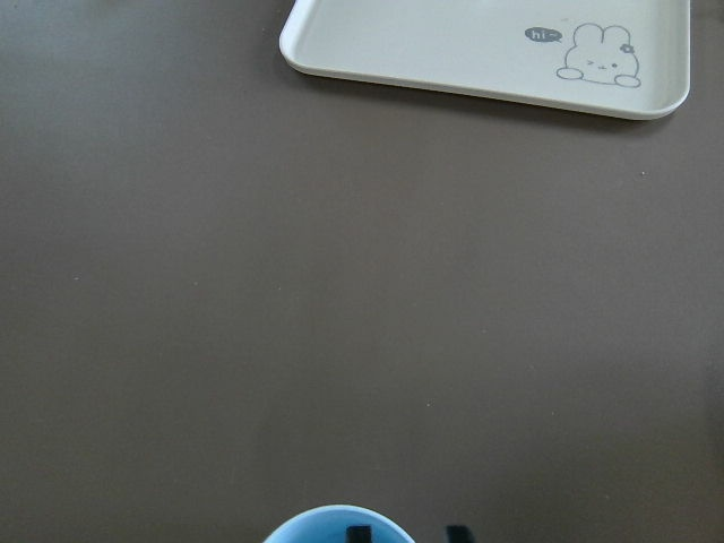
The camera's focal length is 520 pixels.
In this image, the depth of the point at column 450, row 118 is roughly 386 mm.
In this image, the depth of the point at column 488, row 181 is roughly 359 mm.
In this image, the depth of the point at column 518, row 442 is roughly 285 mm.
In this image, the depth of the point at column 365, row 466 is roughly 286 mm.
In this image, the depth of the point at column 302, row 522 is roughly 202 mm.
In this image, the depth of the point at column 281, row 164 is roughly 381 mm.
